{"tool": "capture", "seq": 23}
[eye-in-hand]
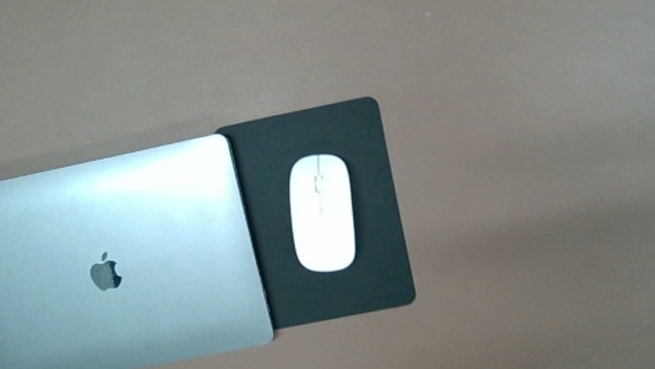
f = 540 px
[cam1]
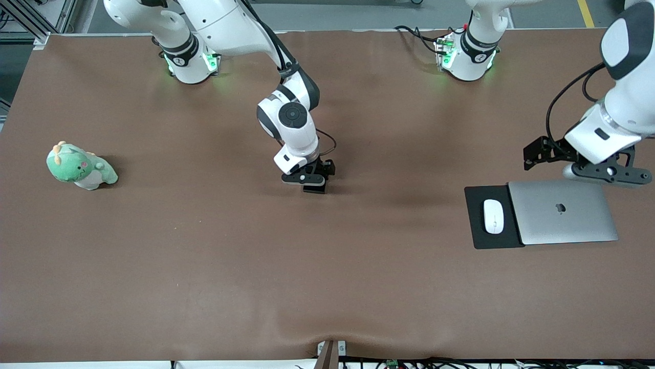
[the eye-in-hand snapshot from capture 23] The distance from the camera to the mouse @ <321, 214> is 50.9 centimetres.
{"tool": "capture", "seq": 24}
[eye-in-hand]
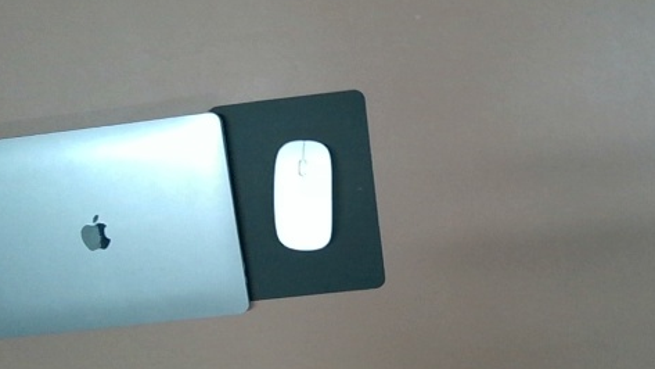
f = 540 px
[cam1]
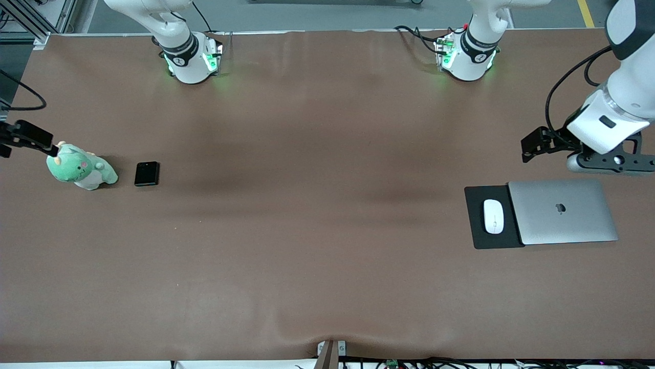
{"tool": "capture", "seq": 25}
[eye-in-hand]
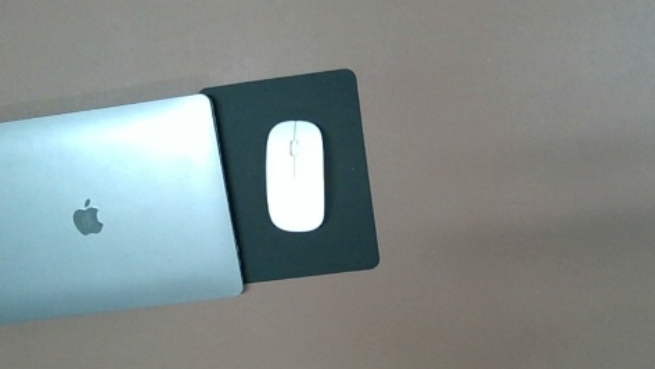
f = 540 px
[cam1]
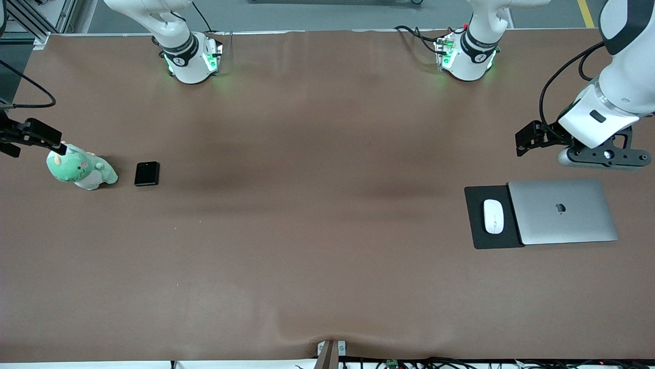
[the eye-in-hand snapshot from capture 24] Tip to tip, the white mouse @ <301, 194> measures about 11.2 centimetres.
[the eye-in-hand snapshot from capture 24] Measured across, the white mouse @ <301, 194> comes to 5.8 centimetres.
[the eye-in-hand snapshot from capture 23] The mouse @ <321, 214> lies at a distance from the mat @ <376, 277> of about 8.5 centimetres.
